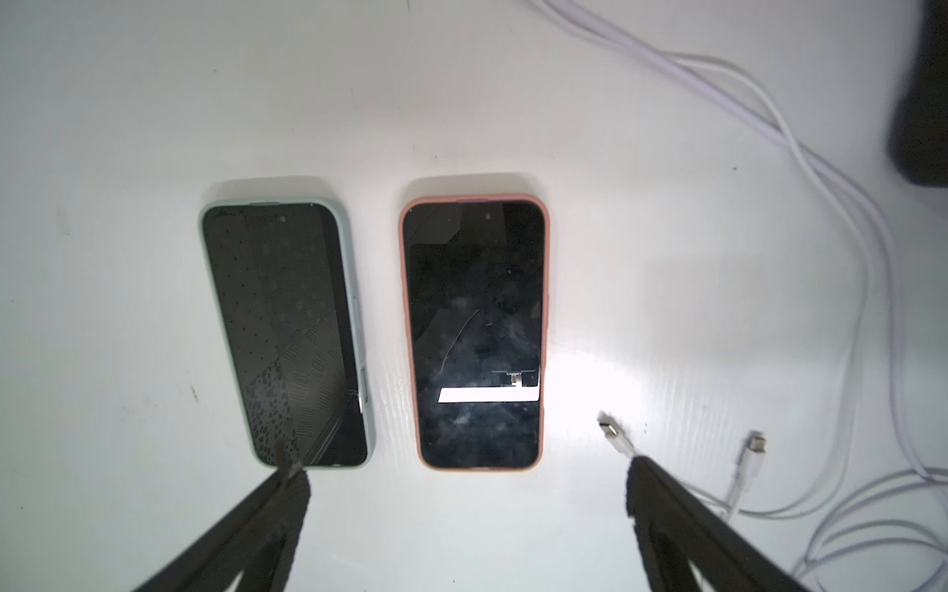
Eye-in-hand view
After going 200 millimetres forward, am I still short of the green phone at pixel (284, 333)? True or false? false
After going 40 millimetres forward, am I still short of the pink phone at pixel (474, 333)? True or false? true
L/R offset to the green phone at pixel (284, 333) from the tips? left by 100 millimetres
